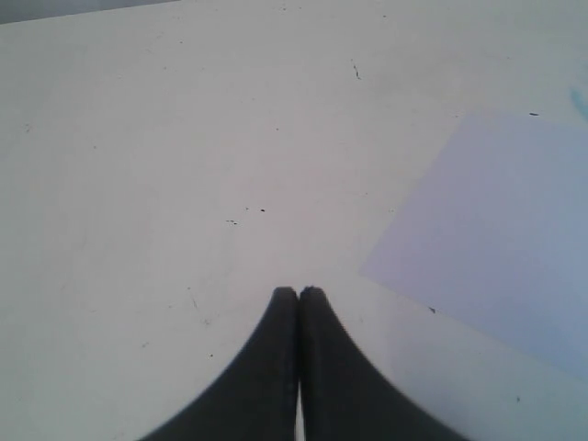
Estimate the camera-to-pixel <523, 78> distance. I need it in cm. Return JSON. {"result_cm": 42.1}
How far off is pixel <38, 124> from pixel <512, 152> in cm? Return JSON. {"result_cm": 42.4}
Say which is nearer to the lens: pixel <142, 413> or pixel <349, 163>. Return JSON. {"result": "pixel <142, 413>"}
